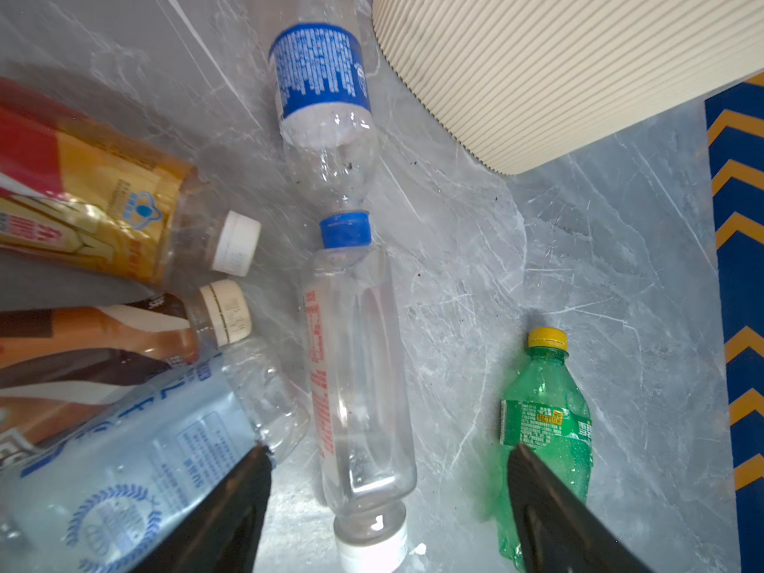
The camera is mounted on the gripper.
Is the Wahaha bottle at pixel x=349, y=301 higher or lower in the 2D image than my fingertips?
The Wahaha bottle at pixel x=349, y=301 is higher in the 2D image.

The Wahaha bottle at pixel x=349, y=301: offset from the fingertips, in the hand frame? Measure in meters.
Go 0.02 meters left, 0.01 meters up and 0.08 meters forward.

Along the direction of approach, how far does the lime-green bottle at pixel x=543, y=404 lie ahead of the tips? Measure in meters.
Still 0.11 meters.

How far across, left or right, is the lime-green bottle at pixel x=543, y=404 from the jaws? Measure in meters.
Best guess: 0.11 meters right.

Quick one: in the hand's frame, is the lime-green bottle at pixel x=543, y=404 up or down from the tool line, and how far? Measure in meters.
For the arm to point straight at the lime-green bottle at pixel x=543, y=404, its up/down shift in the gripper frame is 0.09 meters down.

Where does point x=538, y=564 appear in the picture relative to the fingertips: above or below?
Point x=538, y=564 appears below the fingertips in the picture.

